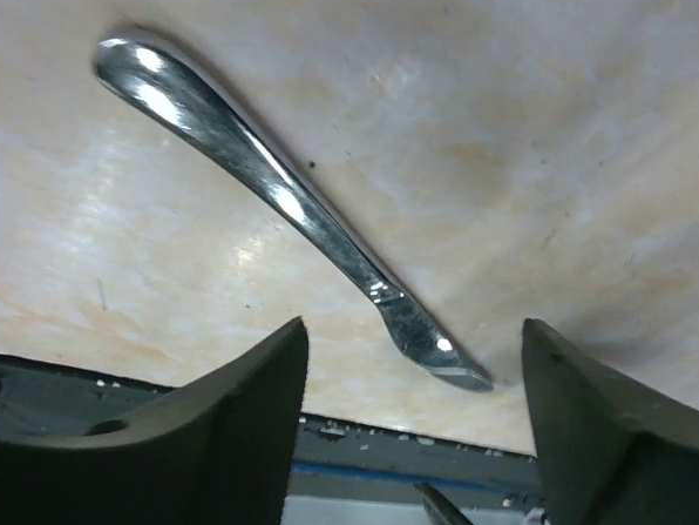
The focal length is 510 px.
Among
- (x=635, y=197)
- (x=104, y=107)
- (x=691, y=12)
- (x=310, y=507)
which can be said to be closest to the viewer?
(x=691, y=12)

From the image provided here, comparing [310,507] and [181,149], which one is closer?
[181,149]

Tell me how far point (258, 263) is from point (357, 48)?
8.5cm

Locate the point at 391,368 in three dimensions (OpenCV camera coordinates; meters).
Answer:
(0.020, 0.051, 0.243)

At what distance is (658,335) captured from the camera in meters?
0.229

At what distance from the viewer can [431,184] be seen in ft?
0.495

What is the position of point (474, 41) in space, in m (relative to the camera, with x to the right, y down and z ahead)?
(0.029, -0.051, 0.115)

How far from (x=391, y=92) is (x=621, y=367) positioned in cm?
20.9

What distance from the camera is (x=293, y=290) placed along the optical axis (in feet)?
0.625

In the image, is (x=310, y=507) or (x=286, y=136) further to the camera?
(x=310, y=507)

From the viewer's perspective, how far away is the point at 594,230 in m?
0.168

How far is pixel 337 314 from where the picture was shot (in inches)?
8.03

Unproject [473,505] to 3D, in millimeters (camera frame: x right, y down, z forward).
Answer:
(111, 218, 441)

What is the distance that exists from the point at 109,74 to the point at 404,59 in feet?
0.213

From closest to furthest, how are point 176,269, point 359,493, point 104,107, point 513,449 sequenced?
point 104,107 → point 176,269 → point 513,449 → point 359,493

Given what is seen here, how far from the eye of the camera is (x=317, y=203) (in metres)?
0.153

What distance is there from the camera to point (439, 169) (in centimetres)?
14.6

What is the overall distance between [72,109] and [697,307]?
242 mm

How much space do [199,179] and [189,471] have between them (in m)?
0.088

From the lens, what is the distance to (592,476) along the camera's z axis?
9.2cm

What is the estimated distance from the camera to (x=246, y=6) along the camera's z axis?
0.362 feet

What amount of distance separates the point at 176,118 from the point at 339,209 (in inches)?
2.08

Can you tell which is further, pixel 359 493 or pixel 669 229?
pixel 359 493
